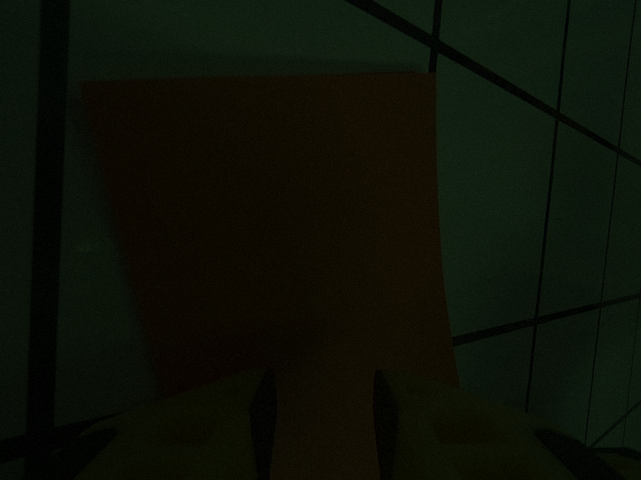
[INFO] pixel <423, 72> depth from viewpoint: 12.3 cm
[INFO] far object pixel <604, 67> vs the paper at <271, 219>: Pixel <604, 67>
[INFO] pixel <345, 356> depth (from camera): 11.2 cm
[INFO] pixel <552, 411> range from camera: 21.9 cm
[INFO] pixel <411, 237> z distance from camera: 12.6 cm
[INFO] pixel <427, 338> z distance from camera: 13.6 cm
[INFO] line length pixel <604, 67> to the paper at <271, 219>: 23.5 cm
